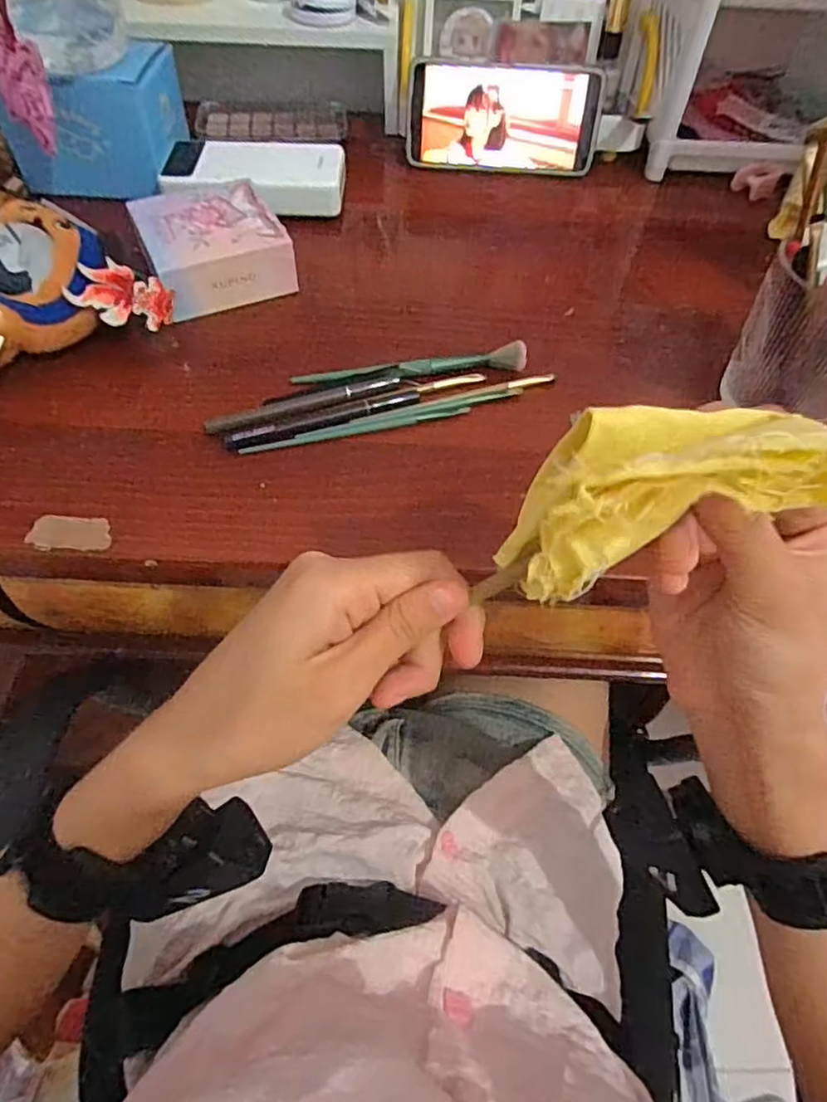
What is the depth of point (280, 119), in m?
0.592
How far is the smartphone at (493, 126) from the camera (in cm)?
55.6
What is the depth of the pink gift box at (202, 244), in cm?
46.3
